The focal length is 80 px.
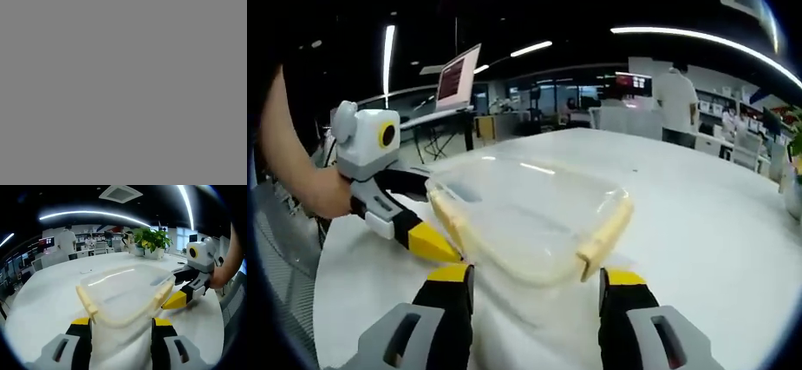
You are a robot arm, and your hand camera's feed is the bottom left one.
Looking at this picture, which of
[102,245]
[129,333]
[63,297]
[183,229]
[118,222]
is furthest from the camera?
[118,222]

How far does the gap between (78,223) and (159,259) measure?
18.433 ft

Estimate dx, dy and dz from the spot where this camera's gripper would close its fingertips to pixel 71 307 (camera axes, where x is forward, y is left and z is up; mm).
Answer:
(33, 117, -14)

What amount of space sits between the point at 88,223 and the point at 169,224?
5.63 m

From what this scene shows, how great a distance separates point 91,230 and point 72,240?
358.8 centimetres

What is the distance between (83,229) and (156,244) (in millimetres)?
5420

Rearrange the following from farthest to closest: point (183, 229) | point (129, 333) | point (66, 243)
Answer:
point (183, 229) → point (66, 243) → point (129, 333)

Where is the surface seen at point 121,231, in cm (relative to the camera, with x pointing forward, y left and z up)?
(595.2, 4.4, 409.9)

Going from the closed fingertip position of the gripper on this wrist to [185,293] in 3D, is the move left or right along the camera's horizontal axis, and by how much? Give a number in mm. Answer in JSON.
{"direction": "right", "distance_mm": 109}

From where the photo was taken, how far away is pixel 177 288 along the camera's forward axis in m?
0.23

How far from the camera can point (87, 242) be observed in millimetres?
3662

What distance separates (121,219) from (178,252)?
4.43m

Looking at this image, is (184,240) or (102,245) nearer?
(102,245)

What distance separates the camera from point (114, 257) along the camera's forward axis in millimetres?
759

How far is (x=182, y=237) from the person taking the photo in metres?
3.64

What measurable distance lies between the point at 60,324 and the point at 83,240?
553.5 cm

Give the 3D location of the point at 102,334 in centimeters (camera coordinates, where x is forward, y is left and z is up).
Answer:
(10.9, 3.2, -8.8)

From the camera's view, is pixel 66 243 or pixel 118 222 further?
pixel 118 222

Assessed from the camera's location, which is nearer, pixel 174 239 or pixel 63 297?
pixel 63 297

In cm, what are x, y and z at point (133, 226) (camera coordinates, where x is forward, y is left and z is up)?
(557.9, -90.5, 442.1)

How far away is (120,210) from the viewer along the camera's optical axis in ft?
9.49

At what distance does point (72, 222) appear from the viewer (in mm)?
3274

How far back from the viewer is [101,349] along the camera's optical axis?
0.09m

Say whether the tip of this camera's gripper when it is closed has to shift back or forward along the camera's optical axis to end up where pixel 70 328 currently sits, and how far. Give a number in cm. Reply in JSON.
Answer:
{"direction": "back", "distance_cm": 5.8}

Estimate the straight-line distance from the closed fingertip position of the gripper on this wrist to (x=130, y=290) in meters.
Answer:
0.09

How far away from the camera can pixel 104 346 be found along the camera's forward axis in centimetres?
8.9

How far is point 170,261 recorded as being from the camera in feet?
2.15
